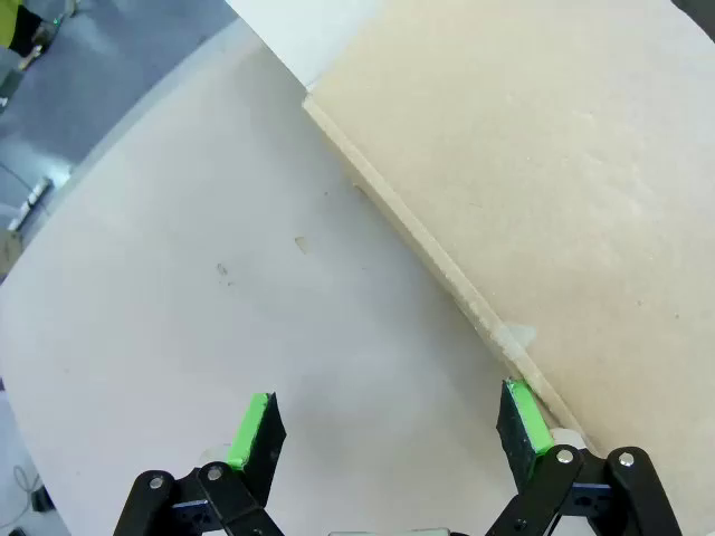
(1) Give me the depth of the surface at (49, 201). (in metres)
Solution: Its depth is about 1.430 m.
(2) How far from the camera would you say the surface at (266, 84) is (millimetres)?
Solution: The surface at (266, 84) sits about 279 mm away.
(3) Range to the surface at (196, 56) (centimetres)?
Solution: 137.0 cm, roughly.
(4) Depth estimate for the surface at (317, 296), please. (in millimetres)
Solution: About 251 mm from the camera.
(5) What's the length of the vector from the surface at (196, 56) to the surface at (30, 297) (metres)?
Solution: Estimated: 1.424 m.
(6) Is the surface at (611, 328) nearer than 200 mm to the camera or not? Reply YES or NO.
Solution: YES
